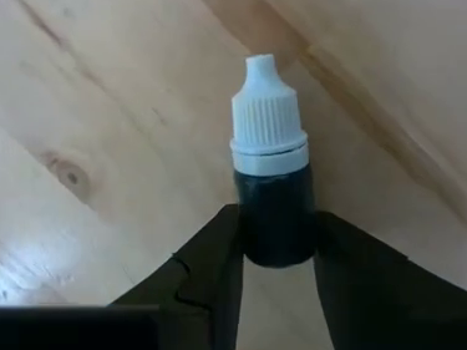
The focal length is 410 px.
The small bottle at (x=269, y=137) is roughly 1.6 cm across.
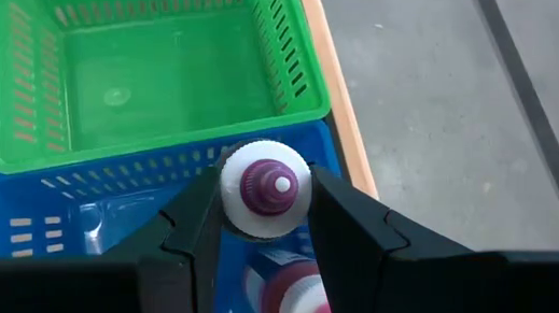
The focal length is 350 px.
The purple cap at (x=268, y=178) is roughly 1.5 cm across.
